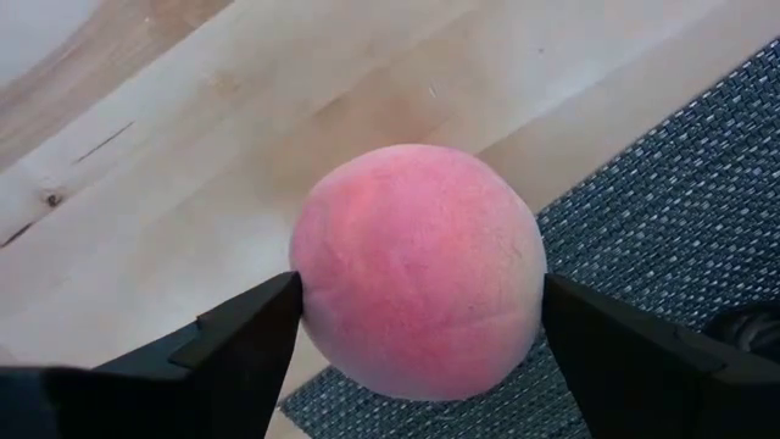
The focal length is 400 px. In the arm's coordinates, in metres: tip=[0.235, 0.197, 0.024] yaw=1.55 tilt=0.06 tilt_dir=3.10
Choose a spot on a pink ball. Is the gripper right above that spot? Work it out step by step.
Pink ball: at (418, 271)
Spot straight below the gripper: (429, 291)
Error right in the image ≈ -0.003 m
Error up in the image ≈ 0.011 m
Image right, in the arm's axes = (cos(yaw), sin(yaw)) = (cos(1.55), sin(1.55)) = (0.021, 1.000)
Image up, in the arm's axes = (-sin(yaw), cos(yaw)) = (-1.000, 0.021)
Move = error right · image right + error up · image up = -0.003 · (0.021, 1.000) + 0.011 · (-1.000, 0.021) = (-0.011, -0.003) m
Target = tip + move = (0.235, 0.197) + (-0.011, -0.003) = (0.224, 0.194) m
Length of the move = √((-0.011)² + (-0.003)²) = 0.011 m
Lined up (within 0.02 m)? 0.011 < 0.02, so yes
